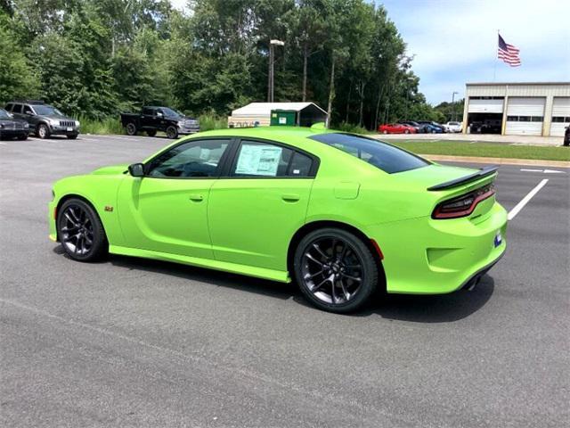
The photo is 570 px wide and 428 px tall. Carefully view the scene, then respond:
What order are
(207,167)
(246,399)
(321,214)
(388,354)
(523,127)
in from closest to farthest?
(246,399)
(388,354)
(321,214)
(207,167)
(523,127)

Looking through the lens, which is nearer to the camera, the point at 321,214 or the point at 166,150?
the point at 321,214

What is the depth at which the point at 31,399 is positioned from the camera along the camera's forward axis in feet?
9.59

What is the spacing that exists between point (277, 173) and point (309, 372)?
1.84 meters

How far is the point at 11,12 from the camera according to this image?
5078 cm

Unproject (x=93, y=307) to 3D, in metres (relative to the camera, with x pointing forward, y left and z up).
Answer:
(4.31, 1.60, -0.78)

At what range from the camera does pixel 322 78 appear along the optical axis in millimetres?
61156

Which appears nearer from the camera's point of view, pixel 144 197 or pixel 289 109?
pixel 144 197

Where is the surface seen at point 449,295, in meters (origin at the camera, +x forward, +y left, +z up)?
(4.69, -1.49, -0.74)

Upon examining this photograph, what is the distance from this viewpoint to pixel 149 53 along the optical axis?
47.5 metres

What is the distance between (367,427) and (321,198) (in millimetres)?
1922

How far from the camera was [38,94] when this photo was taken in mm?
33656

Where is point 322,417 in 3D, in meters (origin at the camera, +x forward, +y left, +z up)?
(2.75, -0.20, -1.09)

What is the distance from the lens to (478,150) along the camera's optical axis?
23859 mm

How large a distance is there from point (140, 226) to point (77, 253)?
0.99m

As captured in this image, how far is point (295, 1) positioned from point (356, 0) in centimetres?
697

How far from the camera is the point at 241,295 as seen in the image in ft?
15.3

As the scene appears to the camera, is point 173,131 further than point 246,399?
Yes

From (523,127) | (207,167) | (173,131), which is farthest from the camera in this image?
(523,127)

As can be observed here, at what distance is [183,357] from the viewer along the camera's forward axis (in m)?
3.44

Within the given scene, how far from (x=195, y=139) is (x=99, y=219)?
141 cm

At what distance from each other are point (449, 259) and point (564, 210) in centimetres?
640

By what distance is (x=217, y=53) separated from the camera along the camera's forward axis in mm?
55500
